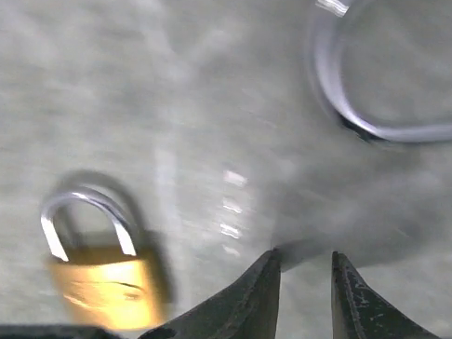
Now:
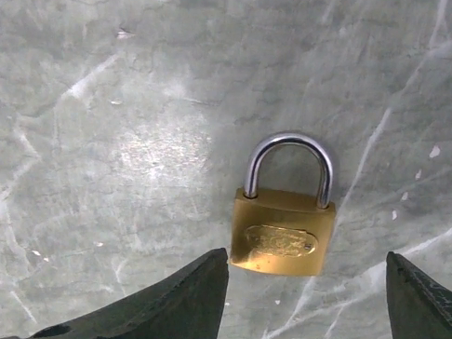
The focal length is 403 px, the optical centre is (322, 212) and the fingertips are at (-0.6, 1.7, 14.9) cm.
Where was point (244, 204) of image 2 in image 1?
[60, 269]
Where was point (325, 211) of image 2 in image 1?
[136, 259]
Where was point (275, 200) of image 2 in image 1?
[86, 258]
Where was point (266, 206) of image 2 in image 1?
[80, 266]
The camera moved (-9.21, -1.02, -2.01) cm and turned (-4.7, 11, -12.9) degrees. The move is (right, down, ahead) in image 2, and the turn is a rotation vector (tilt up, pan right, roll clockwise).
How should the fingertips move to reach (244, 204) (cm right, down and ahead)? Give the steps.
Match in image 1: (60, 269)
Lens distortion: small
Without the rotation = (60, 269) rotated by (4.7, -11, 12.9) degrees = (-70, 163)
Disparity in x = -70 − 244 = -314 px
Pixels from centre = -70 − 322 = -392 px
Depth = (focal length × move right − pixels from centre × move ahead) / disparity = (403 × (-9.21) − (-392) × (-2.01)) / (-314) = (-3711.63 − 787.92) / (-314) = -4499.55 / (-314) = 14.3 cm
Right of the camera = (x − centre x) × depth / focal length = (244 − 322) × 14.3 / 403 = -2.8 cm
Down from the camera = (y − centre y) × depth / focal length = (204 − 212) × 14.3 / 403 = -0.3 cm
From the fingertips = (right, down, depth) − fingertips = (-2.8, -0.3, 14.3) − (-0.6, 1.7, 14.9) = (-2.2, -2.0, -0.6) cm
Between the fingers? maybe
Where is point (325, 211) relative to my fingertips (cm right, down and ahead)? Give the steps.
Match in image 1: (136, 259)
Lens distortion: small
Without the rotation = (136, 259) rotated by (4.7, -11, 12.9) degrees = (30, 173)
Disparity in x = 30 − 325 = -295 px
Pixels from centre = 30 − 322 = -292 px
Depth = (focal length × move right − pixels from centre × move ahead) / disparity = (403 × (-9.21) − (-292) × (-2.01)) / (-295) = (-3711.63 − 586.92) / (-295) = -4298.55 / (-295) = 14.6 cm
Right of the camera = (x − centre x) × depth / focal length = (325 − 322) × 14.6 / 403 = 0.1 cm
Down from the camera = (y − centre y) × depth / focal length = (211 − 212) × 14.6 / 403 = 0.0 cm
From the fingertips = (right, down, depth) − fingertips = (0.1, 0.0, 14.6) − (-0.6, 1.7, 14.9) = (0.7, -1.7, -0.3) cm
Between the fingers? maybe
